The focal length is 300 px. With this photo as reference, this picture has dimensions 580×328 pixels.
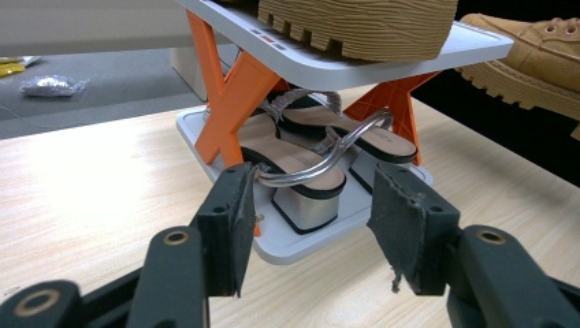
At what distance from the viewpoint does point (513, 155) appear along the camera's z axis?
1.505ft

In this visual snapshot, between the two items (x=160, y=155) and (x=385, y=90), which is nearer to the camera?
(x=160, y=155)

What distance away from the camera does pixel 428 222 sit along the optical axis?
71 millimetres

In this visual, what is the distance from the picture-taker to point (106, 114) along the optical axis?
1.496m

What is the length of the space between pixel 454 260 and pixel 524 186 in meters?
0.431

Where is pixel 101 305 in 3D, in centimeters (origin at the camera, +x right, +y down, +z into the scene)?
(-3.9, 2.9, 6.0)

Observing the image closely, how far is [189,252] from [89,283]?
20.7cm

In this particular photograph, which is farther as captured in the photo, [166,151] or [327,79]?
[166,151]

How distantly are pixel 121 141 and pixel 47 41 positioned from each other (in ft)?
3.945

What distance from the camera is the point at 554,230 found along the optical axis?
0.336m

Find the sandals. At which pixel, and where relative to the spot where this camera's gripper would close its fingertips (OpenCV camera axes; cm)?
(301, 178), offset (-0.1, 0.3, 10.5)

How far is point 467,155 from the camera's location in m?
0.439

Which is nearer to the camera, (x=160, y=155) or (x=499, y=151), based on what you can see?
(x=160, y=155)

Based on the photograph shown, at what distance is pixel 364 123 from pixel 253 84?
0.147 metres

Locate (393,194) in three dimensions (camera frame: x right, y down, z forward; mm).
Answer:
(30, 9, 87)

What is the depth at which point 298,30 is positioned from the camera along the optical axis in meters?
0.164

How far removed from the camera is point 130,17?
1.257 meters

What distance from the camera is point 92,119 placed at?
4.742ft
